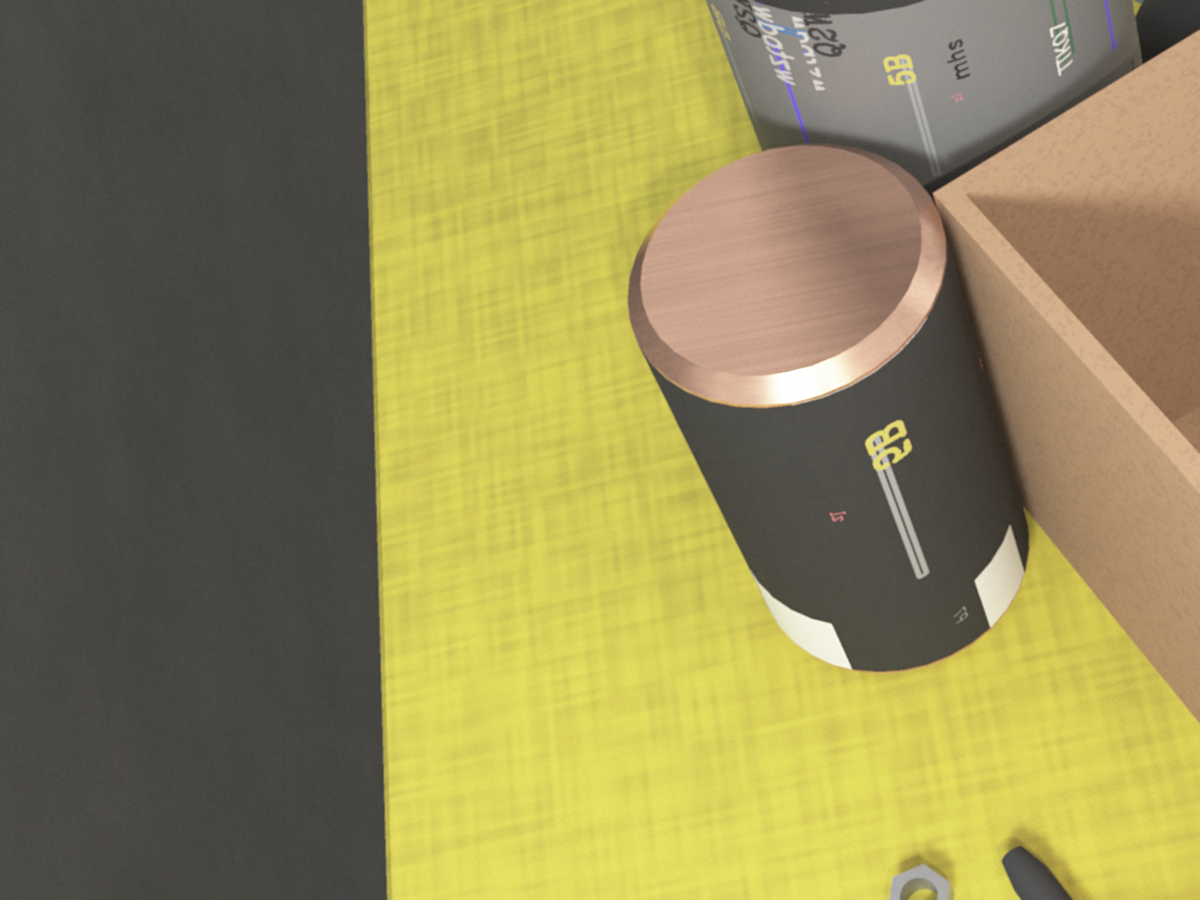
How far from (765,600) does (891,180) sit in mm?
125

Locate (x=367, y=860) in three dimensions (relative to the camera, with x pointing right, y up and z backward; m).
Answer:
(-0.105, -0.185, -0.987)

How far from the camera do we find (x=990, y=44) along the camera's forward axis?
1.424ft

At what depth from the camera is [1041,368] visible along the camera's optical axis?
0.440 metres

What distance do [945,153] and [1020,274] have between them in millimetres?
45

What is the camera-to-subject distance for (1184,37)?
1.848 ft

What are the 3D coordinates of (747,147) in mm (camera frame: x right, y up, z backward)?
(42, 86, -626)

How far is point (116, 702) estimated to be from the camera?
780mm

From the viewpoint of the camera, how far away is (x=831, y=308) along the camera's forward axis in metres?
0.430

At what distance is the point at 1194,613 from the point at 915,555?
6.4 cm

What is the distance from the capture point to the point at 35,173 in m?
0.822

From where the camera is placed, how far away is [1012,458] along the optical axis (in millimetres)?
514

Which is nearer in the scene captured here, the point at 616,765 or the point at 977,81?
the point at 977,81

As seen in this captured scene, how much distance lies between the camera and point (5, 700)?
0.702 meters

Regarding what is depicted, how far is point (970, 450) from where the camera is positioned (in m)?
0.466

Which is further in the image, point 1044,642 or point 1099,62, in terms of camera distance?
point 1044,642

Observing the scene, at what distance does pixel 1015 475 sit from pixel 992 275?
3.93 inches

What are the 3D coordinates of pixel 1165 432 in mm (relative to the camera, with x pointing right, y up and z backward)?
(102, 3, -394)

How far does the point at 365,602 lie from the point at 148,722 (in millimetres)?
277

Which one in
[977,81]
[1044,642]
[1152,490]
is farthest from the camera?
[1044,642]

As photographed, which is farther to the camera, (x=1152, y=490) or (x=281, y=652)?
(x=281, y=652)

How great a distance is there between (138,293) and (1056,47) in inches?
20.74

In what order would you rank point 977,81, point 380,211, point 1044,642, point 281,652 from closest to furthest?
point 977,81
point 1044,642
point 380,211
point 281,652
